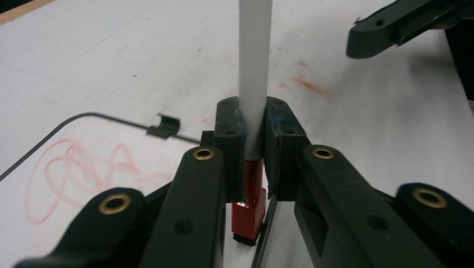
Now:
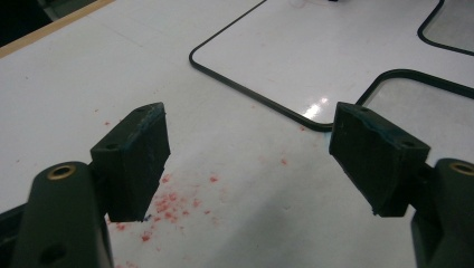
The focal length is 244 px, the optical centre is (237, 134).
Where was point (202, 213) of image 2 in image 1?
out of view
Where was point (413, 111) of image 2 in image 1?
out of view
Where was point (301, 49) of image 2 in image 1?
out of view
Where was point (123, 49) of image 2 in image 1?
out of view
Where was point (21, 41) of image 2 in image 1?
out of view
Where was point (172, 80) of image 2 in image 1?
out of view
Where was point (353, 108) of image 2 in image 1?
on the gripper
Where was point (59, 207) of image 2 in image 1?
on the gripper
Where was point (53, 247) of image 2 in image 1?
on the gripper
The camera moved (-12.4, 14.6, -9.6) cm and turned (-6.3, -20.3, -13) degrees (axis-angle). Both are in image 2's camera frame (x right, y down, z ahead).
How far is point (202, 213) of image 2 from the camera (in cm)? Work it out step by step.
In image 1: out of view, so can't triangulate
Estimated depth ≈ 14.2 cm
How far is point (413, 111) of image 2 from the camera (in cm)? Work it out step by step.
In image 1: out of view, so can't triangulate
Estimated depth ≈ 16.1 cm
